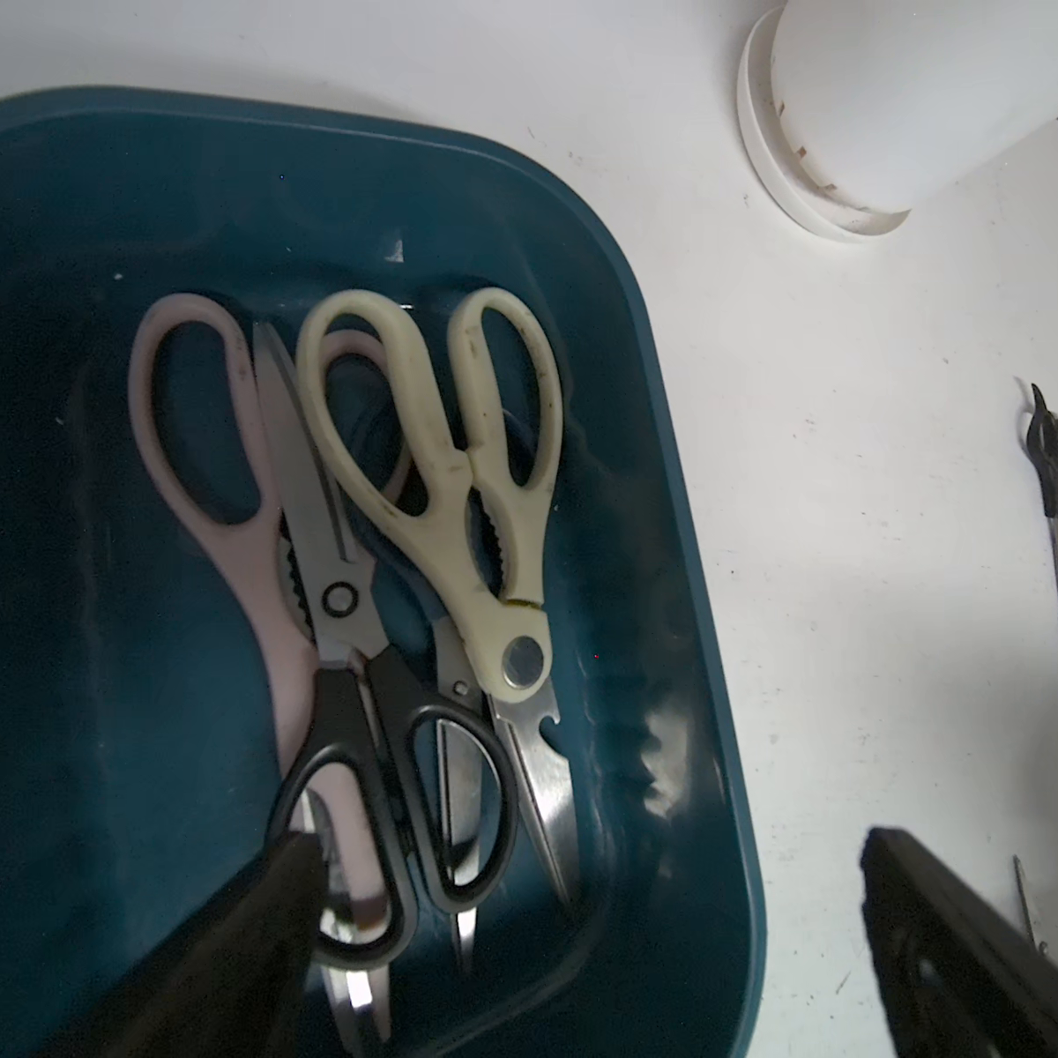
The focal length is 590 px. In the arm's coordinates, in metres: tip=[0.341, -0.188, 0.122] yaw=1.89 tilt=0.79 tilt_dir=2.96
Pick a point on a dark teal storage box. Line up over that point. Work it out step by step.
Dark teal storage box: pixel (62, 758)
Where the gripper would land: (456, 757)
Error right in the picture ≈ -0.095 m
Error up in the picture ≈ 0.006 m
Picture right, in the arm's axes = (cos(yaw), sin(yaw)) = (cos(1.89), sin(1.89)) = (-0.314, 0.949)
Picture up, in the arm's axes = (-sin(yaw), cos(yaw)) = (-0.949, -0.314)
Move = error right · picture right + error up · picture up = -0.095 · (-0.314, 0.949) + 0.006 · (-0.949, -0.314) = (0.024, -0.092) m
Target = tip + move = (0.341, -0.188) + (0.024, -0.092) = (0.365, -0.280) m
Length of the move = √(0.024² + (-0.092)²) = 0.095 m
Lined up already (within 0.02 m)? 0.095 ≥ 0.02, so no
